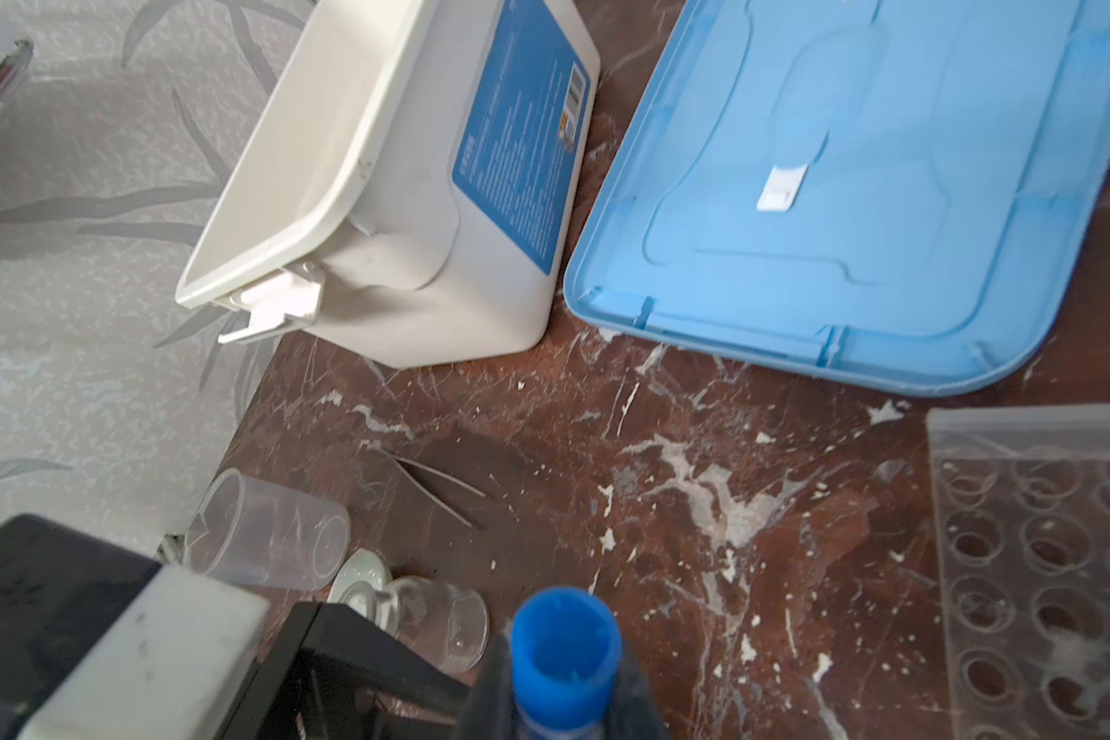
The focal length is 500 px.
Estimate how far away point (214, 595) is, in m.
0.092
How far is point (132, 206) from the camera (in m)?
0.612
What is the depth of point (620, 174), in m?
0.359
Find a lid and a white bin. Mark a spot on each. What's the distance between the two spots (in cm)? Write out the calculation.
Lid: at (847, 198), depth ≈ 25.2 cm
White bin: at (387, 229), depth ≈ 24.7 cm
Offset across the image ≈ 23.3 cm
Depth offset = 25.2 − 24.7 = 0.5 cm
Straight-line distance = √(offset across the image² + depth offset²) = √(23.3² + 0.5²) = 23.3 cm
